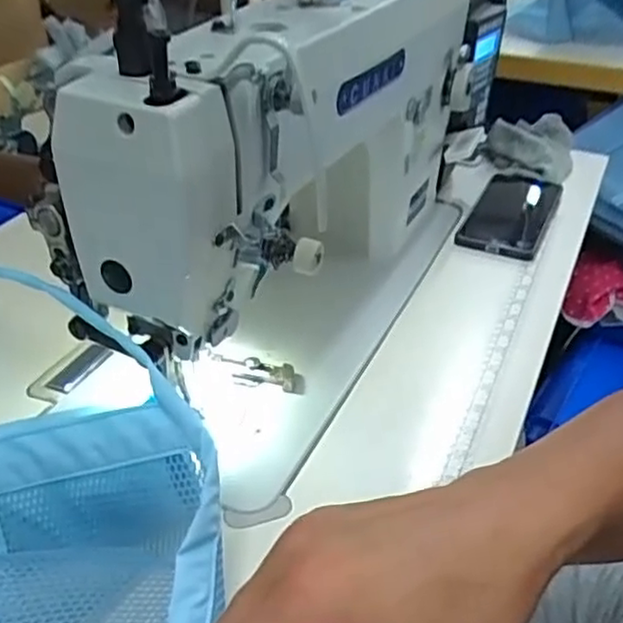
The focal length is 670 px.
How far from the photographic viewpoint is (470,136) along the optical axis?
729 millimetres

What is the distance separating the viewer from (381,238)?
0.649 m

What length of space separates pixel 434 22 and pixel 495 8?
0.190 m

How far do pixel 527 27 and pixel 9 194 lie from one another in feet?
3.326

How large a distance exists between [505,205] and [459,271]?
4.67 inches

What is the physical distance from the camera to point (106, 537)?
347mm

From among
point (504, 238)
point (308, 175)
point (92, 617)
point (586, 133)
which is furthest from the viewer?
point (586, 133)

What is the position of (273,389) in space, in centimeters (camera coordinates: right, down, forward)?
(-2.8, 5.7, 48.5)

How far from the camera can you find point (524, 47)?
1370 mm

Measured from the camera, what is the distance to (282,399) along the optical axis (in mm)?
477

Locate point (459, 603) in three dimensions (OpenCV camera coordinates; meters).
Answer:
(0.048, 0.094, 0.208)

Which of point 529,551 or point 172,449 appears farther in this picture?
point 172,449

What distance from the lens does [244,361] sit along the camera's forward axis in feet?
1.639

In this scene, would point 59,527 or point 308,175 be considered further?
point 308,175

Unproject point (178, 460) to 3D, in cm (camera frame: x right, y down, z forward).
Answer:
(-6.9, 7.8, 34.2)

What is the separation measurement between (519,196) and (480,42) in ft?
0.532

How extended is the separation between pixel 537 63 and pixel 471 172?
60.8cm

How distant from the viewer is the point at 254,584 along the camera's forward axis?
0.234 m

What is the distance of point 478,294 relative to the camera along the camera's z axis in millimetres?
708

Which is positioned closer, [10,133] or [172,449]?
[172,449]

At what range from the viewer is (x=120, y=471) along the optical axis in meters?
0.345

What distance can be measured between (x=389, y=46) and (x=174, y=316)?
0.256 meters

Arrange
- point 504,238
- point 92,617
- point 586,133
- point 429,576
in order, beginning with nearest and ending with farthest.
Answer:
1. point 429,576
2. point 92,617
3. point 504,238
4. point 586,133
